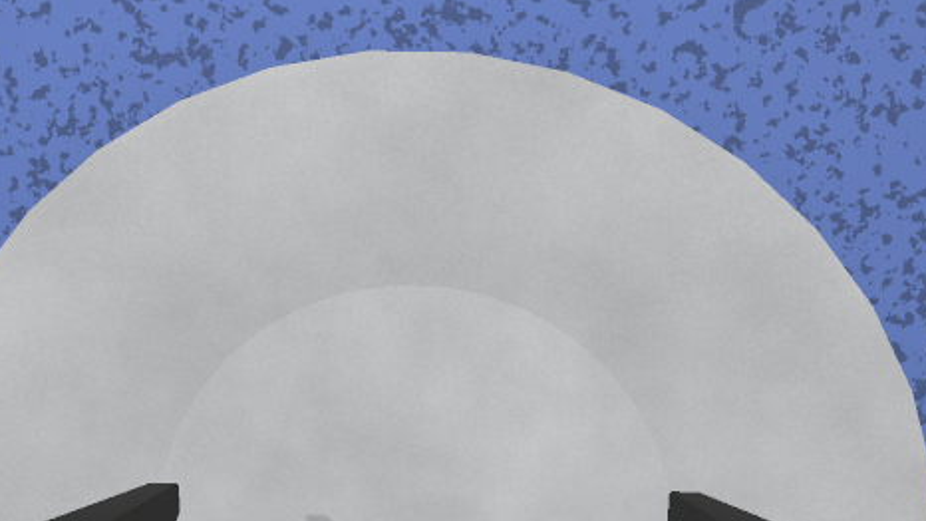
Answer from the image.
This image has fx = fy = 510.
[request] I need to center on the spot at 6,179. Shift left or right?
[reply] left
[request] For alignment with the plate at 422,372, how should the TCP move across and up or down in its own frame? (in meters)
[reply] left 0.001 and up 0.016
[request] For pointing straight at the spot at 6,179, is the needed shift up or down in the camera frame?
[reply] up
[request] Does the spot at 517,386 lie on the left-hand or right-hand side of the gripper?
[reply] right
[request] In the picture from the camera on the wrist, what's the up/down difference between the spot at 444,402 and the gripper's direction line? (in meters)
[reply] up 0.008
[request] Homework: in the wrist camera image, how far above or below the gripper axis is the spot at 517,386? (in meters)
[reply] up 0.013
